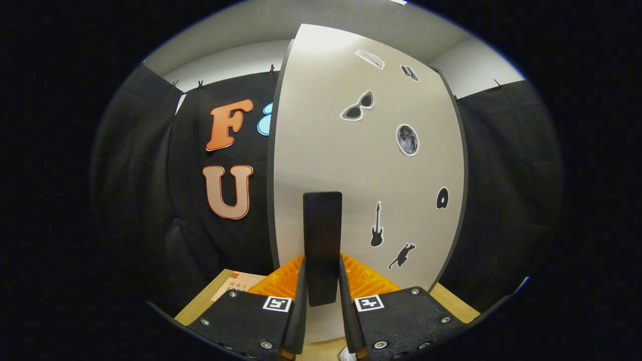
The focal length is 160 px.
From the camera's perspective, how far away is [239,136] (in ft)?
2.306

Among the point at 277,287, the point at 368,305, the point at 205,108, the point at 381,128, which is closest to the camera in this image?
the point at 368,305

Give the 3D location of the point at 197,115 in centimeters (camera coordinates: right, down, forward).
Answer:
(-77.0, -49.7, 66.7)

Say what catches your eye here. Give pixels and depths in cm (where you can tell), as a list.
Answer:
- paper [237,287]: 42.0 cm
- cabinet door [361,166]
- wooden tabletop [200,301]

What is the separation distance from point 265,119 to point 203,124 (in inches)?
15.74

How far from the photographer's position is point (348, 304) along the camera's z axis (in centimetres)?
7.0

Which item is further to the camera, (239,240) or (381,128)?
(239,240)

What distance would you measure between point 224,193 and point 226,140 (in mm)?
309

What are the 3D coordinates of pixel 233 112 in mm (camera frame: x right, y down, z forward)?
(-490, -457, 694)

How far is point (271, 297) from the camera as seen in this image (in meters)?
0.071

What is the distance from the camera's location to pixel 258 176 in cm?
71.3

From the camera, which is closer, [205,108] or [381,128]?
[381,128]

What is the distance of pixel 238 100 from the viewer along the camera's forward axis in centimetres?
69.3

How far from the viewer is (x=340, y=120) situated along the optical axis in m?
0.176

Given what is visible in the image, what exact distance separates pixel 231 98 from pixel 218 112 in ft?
0.382

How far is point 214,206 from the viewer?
703 millimetres

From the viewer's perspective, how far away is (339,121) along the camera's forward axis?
17.5cm

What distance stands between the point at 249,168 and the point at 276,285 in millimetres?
720
